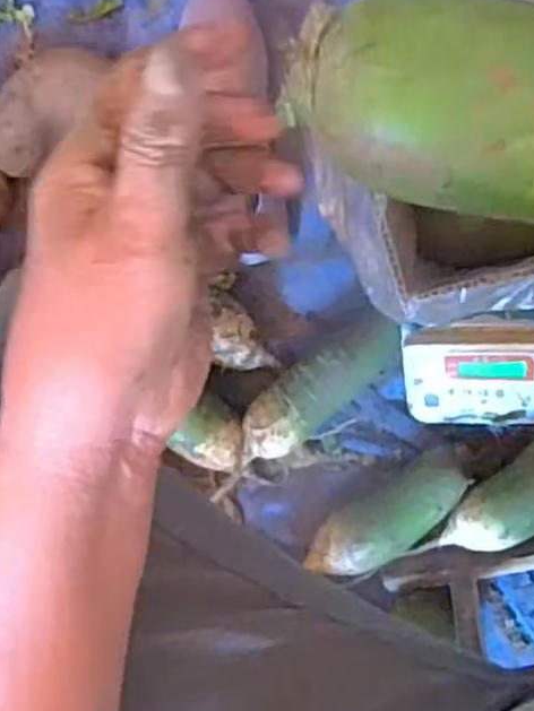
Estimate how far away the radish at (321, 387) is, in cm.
70.5
